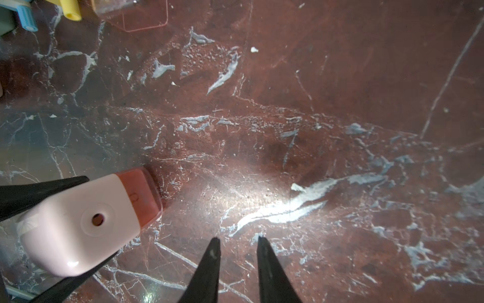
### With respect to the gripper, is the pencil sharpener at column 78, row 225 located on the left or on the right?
left

